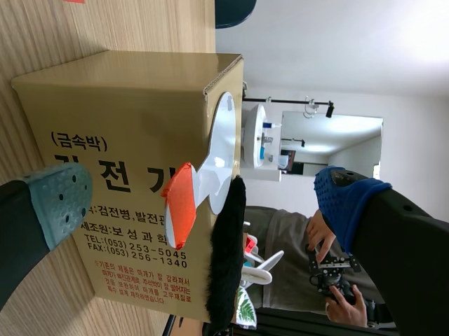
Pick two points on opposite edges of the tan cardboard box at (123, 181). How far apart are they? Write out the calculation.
Physical span ≈ 18.8 cm
Opposite edges: (119, 300), (128, 52)
Span in pixels = √((128 − 119)² + (300 − 52)²) = 248 px
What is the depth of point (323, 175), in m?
0.105
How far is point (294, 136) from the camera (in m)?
2.752
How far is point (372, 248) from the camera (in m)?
0.084
